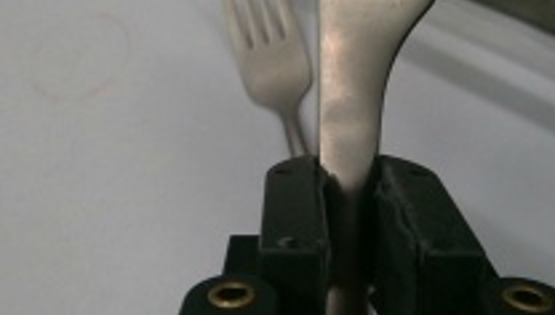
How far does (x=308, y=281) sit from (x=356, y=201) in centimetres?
2.6

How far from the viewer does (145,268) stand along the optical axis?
0.171m

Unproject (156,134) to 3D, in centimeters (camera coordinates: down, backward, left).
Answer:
(-0.8, -19.4, 4.0)

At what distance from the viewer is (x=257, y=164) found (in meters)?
0.181

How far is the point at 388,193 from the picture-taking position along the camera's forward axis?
89 mm

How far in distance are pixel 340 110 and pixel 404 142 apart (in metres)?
0.085

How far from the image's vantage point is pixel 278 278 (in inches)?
2.88

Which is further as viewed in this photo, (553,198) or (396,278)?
(553,198)

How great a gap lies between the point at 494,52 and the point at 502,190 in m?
0.049

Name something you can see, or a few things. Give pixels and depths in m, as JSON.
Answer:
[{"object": "knife", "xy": [369, 1], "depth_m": 0.094}]

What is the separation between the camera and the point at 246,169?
0.181 meters

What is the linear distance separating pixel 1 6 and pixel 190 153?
116mm

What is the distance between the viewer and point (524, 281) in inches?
2.77

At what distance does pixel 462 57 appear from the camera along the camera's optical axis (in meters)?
0.186

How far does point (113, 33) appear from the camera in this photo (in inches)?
8.64

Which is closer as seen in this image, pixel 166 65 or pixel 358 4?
pixel 358 4

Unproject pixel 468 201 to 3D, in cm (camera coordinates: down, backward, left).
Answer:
(1.2, -16.3, -5.4)

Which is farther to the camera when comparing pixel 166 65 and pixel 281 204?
pixel 166 65
